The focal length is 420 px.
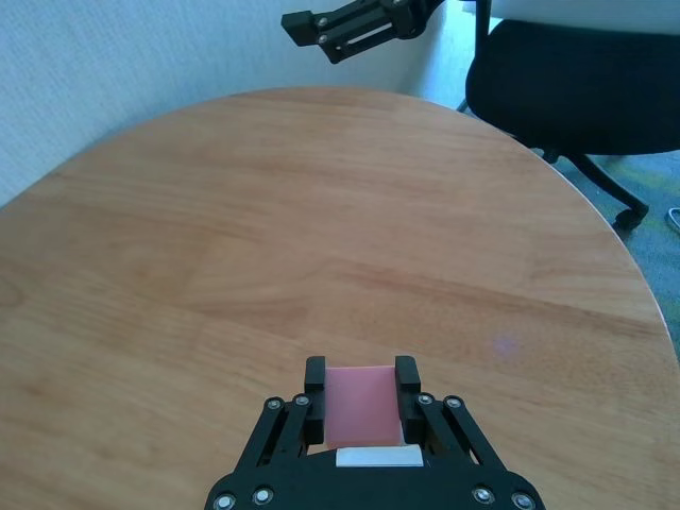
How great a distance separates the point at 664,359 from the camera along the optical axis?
0.259 meters

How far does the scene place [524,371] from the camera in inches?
10.47

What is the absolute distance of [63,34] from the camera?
41.3 centimetres

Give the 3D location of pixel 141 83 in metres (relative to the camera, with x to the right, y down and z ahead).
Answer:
(-0.235, -0.214, 0.502)

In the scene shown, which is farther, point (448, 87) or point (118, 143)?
point (448, 87)

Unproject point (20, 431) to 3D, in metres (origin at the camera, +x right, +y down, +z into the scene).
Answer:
(-0.214, 0.118, 0.282)

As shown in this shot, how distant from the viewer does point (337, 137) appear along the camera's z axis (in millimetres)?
426

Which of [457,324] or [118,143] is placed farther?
[118,143]

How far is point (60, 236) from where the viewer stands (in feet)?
1.282

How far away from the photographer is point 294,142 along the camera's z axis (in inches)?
16.88

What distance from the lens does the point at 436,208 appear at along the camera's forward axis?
0.354 metres

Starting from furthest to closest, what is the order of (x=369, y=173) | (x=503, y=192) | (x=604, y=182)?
(x=604, y=182) > (x=369, y=173) > (x=503, y=192)

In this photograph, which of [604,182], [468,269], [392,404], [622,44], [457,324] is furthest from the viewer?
[604,182]

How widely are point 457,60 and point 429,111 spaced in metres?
1.126

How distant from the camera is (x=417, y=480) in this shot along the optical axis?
0.098 metres

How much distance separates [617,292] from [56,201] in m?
0.507

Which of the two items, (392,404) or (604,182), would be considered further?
(604,182)

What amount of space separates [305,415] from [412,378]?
0.045 meters

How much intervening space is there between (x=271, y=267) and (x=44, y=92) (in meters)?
0.311

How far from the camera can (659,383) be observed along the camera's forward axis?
0.826ft

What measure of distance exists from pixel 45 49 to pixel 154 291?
10.95 inches

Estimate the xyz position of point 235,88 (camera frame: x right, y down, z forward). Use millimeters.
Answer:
(-151, -259, 629)

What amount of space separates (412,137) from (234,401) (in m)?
0.292
